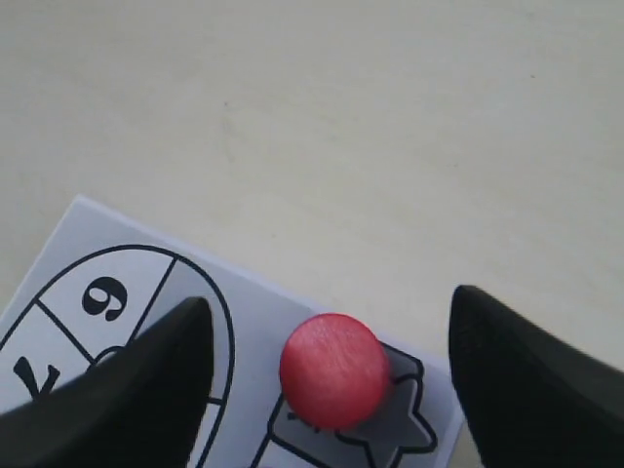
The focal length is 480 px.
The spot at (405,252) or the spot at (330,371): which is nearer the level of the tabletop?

The spot at (405,252) is lower.

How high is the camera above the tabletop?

It's 20.7 centimeters up.

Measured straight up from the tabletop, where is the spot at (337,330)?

It's 5.1 centimeters up.

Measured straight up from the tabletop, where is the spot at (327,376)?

It's 5.1 centimeters up.

